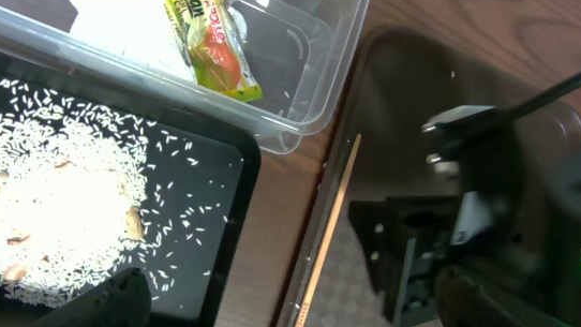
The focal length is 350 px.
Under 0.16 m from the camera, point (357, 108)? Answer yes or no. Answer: No
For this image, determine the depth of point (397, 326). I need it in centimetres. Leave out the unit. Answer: 20.0
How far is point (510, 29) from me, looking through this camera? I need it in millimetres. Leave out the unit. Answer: 406
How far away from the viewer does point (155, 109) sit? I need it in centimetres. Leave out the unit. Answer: 29.9
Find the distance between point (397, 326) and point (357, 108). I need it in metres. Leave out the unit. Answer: 0.212
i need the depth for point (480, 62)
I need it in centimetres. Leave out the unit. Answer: 38.9
